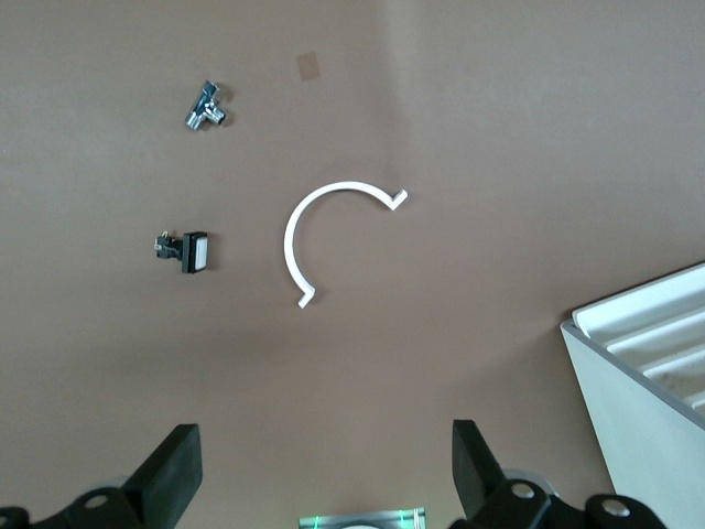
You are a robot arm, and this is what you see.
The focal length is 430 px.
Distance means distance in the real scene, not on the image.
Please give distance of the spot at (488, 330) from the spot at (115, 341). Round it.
about 20 inches
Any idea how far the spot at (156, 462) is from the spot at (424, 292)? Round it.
about 19 inches
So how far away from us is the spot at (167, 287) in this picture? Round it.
about 23 inches
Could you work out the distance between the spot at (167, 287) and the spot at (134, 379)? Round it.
about 6 inches
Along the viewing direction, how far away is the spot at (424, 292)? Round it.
about 23 inches
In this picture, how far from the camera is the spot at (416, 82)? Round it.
about 20 inches
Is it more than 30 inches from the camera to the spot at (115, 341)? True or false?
false
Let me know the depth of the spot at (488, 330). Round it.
about 23 inches
